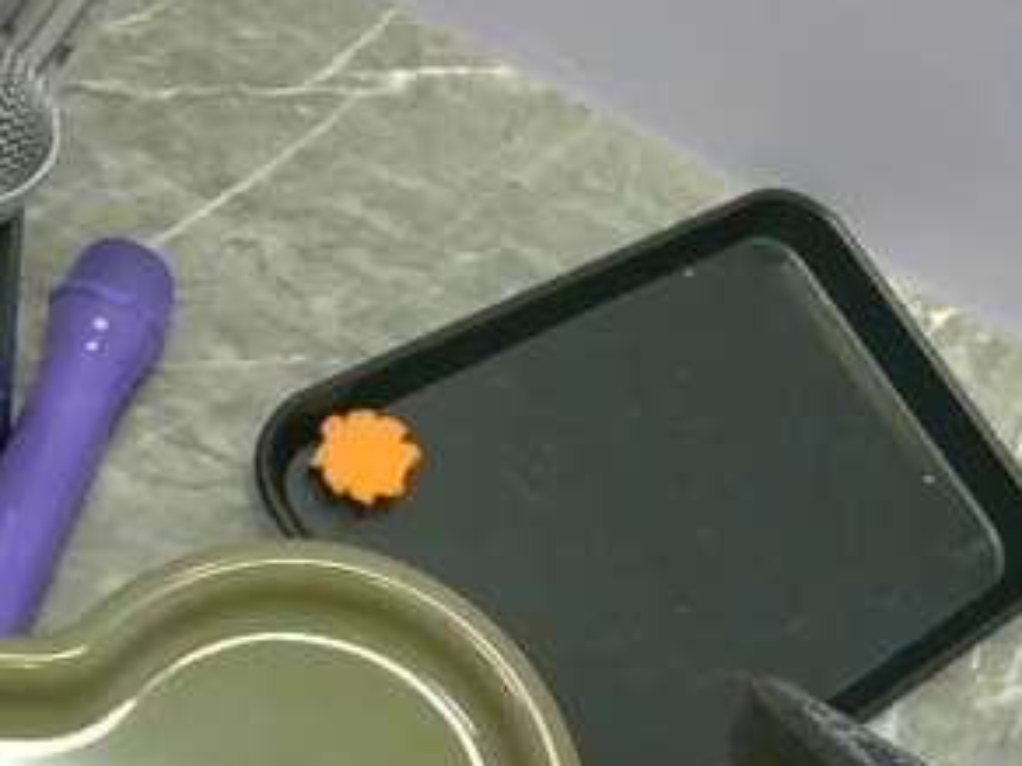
Is the orange pastry located at (369, 456) too wide relative to a 9 cm gripper opening? Write 1 for yes and 0 for no. 0
left or right: which way does the purple cylinder located at (113, 302) go to reach the orange pastry located at (369, 456)? right
Someone wants to drag the black tray located at (705, 473) to the purple cylinder located at (113, 302). Do they drag it right or left in the picture? left
